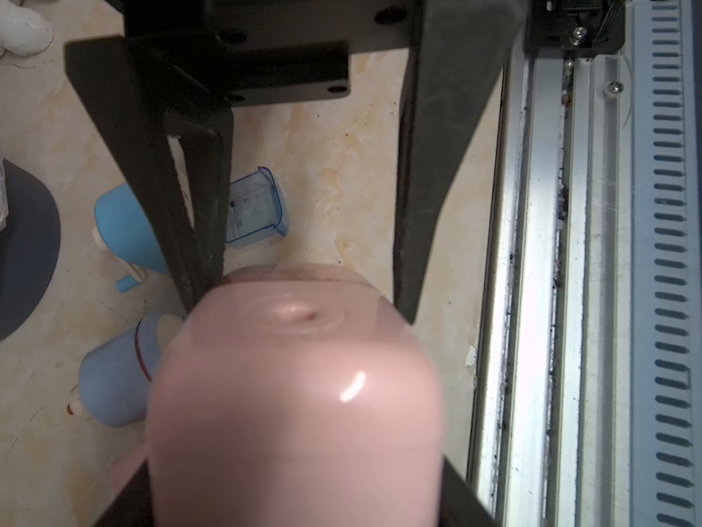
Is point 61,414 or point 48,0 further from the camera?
point 48,0

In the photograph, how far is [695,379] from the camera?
0.279 m

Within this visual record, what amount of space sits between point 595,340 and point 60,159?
530 millimetres

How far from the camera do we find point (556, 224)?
0.309m

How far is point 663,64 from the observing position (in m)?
0.327

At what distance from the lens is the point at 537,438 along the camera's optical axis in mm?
278

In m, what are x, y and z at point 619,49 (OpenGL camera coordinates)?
(0.220, 0.168, -0.328)

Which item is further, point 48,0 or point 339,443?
point 48,0

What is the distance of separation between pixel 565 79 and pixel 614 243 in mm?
142

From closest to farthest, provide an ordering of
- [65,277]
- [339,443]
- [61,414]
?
[339,443], [61,414], [65,277]

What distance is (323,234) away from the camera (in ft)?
1.036

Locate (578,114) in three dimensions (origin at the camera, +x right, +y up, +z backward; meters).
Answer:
(0.186, 0.118, -0.326)

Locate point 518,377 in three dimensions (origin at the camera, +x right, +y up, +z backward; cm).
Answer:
(11.8, -7.7, -28.7)

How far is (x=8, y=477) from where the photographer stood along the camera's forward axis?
0.286m

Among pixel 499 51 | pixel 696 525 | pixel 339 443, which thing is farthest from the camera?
pixel 696 525

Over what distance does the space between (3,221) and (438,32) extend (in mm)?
351

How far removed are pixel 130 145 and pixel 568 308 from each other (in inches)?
12.08

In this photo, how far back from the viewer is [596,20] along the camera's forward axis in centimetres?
32.9

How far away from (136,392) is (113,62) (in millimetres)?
202

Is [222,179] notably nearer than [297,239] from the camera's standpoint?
Yes

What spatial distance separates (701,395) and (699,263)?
0.084 metres

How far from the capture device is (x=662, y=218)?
0.303 m

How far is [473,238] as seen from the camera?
31.1 cm
